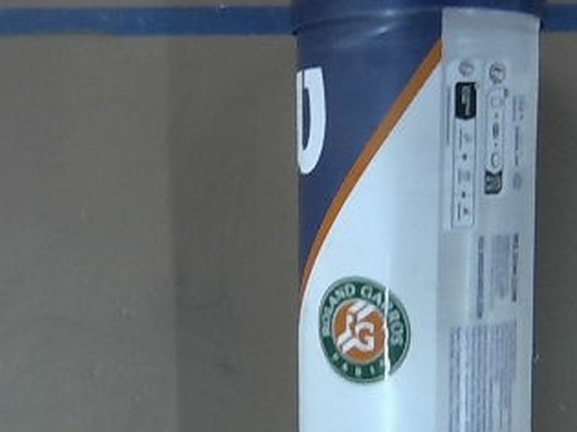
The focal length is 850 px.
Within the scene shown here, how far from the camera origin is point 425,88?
0.762 ft

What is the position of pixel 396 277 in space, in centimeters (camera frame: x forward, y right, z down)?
(23.6, 3.0, 1.7)

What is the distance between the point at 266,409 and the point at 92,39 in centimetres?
14.6

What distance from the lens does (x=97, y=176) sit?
0.996 ft

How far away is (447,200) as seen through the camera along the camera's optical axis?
0.234 metres

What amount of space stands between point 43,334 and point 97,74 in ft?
0.313

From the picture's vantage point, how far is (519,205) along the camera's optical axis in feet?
0.798

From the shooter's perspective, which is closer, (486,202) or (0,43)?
(486,202)

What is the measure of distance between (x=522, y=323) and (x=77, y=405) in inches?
6.40

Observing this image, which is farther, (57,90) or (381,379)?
(57,90)

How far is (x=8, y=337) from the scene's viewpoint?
1.007ft

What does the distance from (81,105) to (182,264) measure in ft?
0.218

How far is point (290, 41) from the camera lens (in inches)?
11.88

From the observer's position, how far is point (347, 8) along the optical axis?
236mm

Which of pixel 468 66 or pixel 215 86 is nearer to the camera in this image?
pixel 468 66

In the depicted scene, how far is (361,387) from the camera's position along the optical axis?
9.52 inches

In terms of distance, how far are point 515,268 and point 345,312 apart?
0.051m

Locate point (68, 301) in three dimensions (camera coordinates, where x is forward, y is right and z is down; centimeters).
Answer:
(30.6, -7.9, 3.1)

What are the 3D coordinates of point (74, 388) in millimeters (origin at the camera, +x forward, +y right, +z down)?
(309, -78, 63)

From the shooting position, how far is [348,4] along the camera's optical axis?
0.773 ft

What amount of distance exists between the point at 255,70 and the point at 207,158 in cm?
3.5
